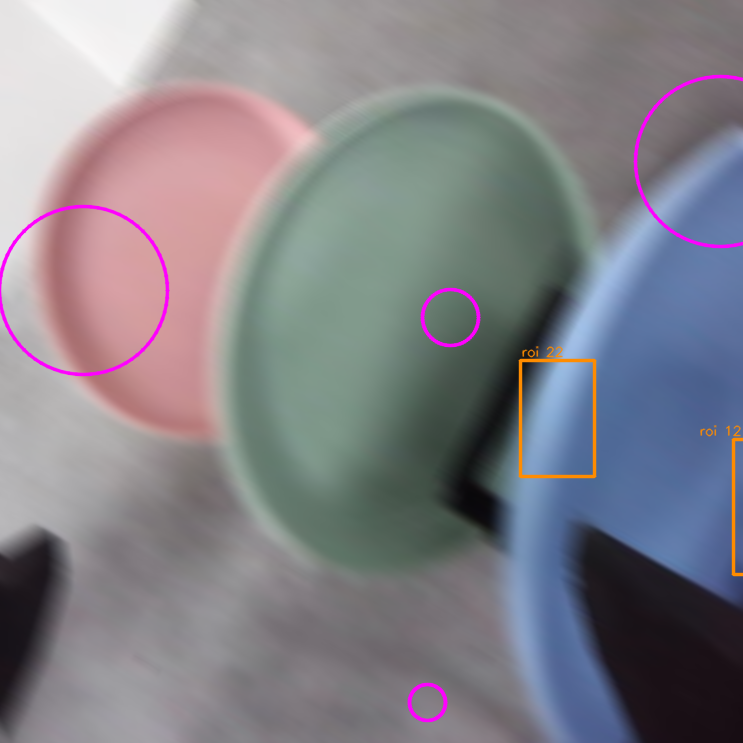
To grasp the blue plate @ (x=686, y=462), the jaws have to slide right.
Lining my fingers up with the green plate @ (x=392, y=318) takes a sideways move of 3.2 centimeters to the right.
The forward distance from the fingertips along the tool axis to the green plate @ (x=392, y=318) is 19.6 centimeters.
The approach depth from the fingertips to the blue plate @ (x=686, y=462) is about 9.6 centimeters.
